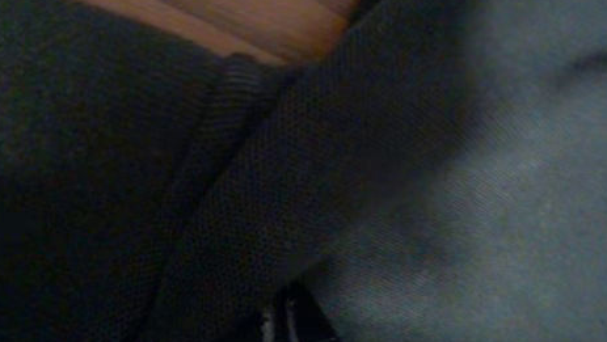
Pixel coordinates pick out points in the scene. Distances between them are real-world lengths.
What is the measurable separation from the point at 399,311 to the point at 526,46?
3.00 inches

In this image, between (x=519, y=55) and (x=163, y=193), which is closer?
(x=163, y=193)

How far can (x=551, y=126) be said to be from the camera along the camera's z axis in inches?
4.74

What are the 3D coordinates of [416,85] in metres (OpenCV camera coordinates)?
(0.026, -0.020, 0.101)

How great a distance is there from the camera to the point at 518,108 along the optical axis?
11.5cm

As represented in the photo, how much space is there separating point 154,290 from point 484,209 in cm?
8.4

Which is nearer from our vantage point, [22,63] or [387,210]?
[22,63]

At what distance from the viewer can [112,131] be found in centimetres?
8.2

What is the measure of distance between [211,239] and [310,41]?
0.155ft

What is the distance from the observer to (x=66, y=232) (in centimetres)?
8.2

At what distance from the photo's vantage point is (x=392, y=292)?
4.18 inches

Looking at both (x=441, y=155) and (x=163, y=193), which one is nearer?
(x=163, y=193)

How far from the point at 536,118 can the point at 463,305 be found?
5.4cm

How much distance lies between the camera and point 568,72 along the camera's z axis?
4.77 inches

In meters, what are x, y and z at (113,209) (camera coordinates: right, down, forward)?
(-0.039, 0.008, 0.084)

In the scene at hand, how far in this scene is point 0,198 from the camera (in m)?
0.077

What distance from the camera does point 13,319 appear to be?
0.255ft

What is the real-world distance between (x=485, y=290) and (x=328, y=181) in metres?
0.058

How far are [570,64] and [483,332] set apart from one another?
7.8cm

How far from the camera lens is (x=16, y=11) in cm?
7.2

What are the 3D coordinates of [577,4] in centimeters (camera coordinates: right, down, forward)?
(7.5, -4.6, 11.8)
